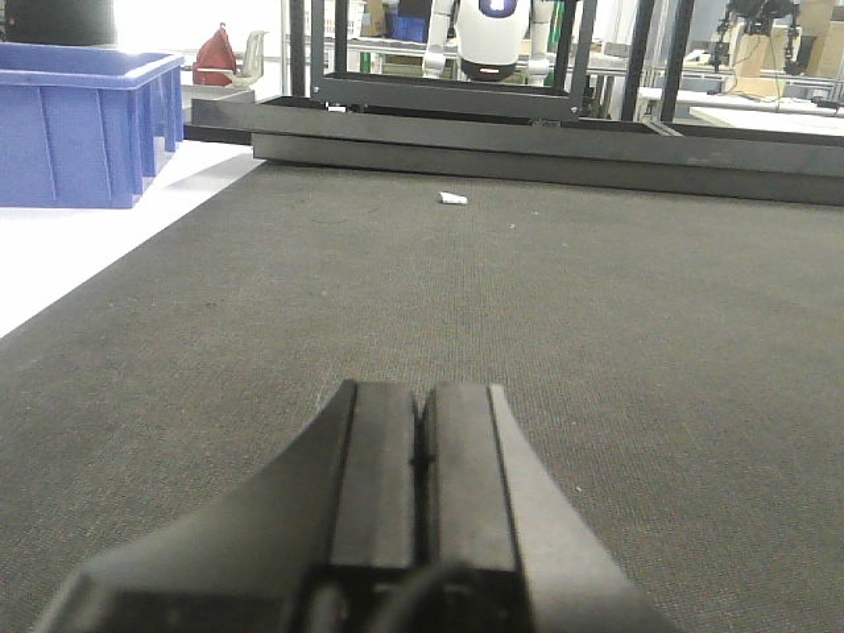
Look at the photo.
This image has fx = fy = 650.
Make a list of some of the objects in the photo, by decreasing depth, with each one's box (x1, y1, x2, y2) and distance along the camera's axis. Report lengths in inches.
small white object: [439, 191, 468, 204], 32.7 in
blue plastic bin: [0, 44, 183, 208], 32.4 in

